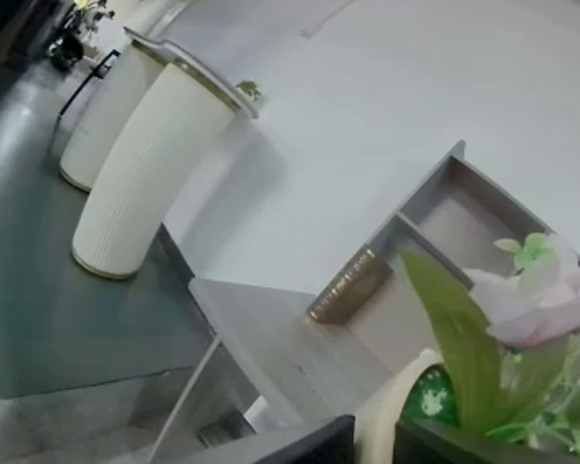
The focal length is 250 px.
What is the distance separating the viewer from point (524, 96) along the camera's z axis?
175 millimetres

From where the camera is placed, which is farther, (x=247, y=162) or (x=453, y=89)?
(x=247, y=162)

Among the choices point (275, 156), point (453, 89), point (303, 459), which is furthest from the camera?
point (275, 156)

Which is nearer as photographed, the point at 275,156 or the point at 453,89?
the point at 453,89

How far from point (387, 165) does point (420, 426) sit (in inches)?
9.58

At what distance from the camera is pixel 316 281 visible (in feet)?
0.894

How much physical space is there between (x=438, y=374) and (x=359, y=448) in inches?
1.99

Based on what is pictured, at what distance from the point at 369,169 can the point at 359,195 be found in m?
0.031

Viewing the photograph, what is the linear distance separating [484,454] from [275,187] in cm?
31.6

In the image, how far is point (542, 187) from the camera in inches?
6.65

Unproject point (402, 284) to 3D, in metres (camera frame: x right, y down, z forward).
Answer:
(0.105, 0.048, 0.216)

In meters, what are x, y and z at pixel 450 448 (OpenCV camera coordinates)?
(0.044, 0.063, 0.045)

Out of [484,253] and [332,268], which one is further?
[332,268]

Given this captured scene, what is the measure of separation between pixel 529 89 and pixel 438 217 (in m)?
0.168

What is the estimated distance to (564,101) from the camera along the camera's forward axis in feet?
0.493

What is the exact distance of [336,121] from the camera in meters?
0.291

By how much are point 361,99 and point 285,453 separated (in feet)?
1.051

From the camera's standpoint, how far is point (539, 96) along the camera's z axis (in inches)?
6.52

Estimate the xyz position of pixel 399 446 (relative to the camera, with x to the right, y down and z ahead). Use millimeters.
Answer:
(37, 81, 65)

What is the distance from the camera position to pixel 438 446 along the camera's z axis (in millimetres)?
48

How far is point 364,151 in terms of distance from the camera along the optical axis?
10.56 inches

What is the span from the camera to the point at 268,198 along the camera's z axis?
32.5cm

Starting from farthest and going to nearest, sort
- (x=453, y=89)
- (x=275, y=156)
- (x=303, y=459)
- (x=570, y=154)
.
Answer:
(x=275, y=156) > (x=453, y=89) > (x=570, y=154) > (x=303, y=459)
